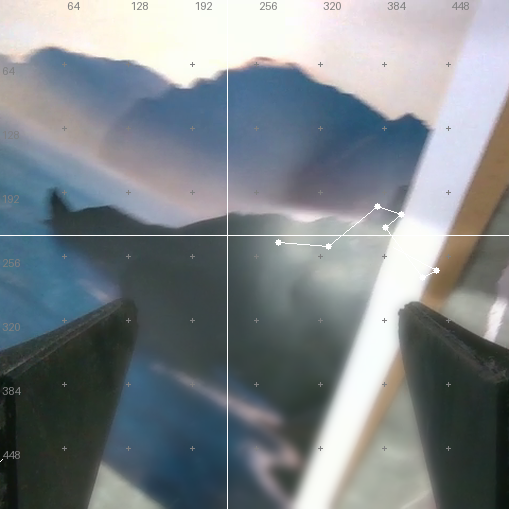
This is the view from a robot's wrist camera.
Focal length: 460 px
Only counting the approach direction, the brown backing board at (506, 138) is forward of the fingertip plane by 28 mm.
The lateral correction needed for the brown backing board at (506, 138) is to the right.
